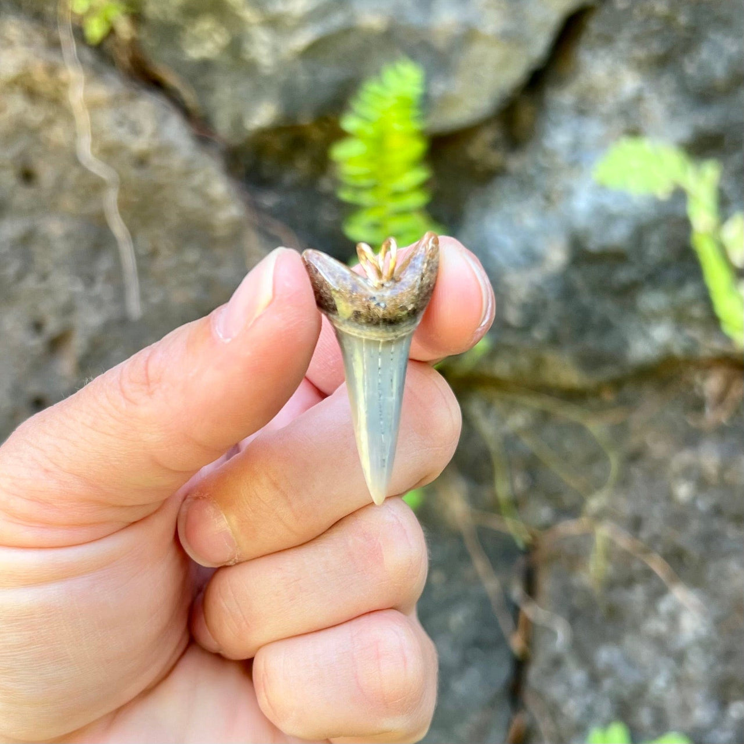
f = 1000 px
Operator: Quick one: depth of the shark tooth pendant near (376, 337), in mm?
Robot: 147
